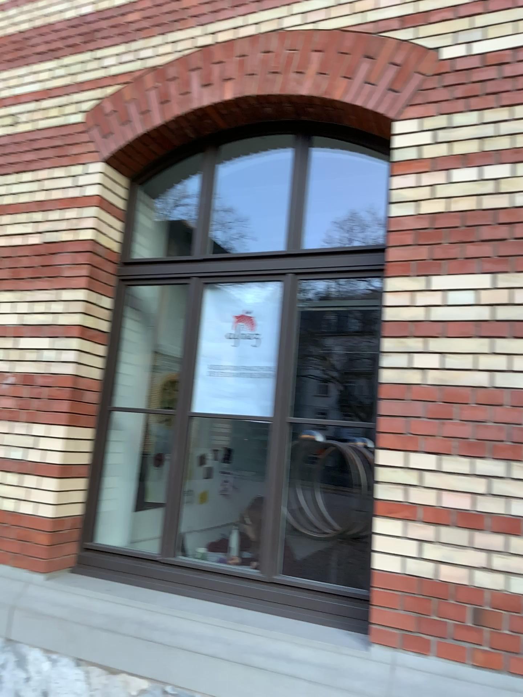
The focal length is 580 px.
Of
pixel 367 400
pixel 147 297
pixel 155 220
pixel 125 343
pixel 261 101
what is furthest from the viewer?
pixel 155 220

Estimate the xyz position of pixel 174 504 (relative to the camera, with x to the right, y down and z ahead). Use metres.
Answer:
(-0.46, 0.86, 3.07)

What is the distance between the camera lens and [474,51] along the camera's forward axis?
2668 mm

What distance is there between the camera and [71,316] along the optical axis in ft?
10.9

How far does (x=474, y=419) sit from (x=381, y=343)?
1.66ft

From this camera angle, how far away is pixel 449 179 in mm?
2598

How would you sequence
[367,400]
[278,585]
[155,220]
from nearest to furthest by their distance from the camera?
[367,400] < [278,585] < [155,220]

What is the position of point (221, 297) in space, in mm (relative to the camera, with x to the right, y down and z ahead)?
(-228, -253, 3301)

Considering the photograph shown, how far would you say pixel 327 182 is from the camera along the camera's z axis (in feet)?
14.4

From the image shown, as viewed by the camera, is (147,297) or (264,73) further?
(147,297)

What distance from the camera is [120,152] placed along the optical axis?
3.47 meters

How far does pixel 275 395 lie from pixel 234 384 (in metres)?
0.30

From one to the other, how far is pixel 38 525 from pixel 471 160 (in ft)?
9.28

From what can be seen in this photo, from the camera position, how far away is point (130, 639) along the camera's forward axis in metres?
2.66

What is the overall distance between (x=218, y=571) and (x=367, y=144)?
93.1 inches

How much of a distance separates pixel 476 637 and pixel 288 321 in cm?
163

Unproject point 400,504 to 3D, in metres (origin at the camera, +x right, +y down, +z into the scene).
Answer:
(0.59, 0.68, 2.42)

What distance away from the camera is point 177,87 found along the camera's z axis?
3303 millimetres

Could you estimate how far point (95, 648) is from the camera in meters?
2.70

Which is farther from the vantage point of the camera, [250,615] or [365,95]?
[365,95]

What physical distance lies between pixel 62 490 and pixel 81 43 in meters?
2.74

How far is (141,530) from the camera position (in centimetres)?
402

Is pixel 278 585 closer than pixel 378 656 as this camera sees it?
No
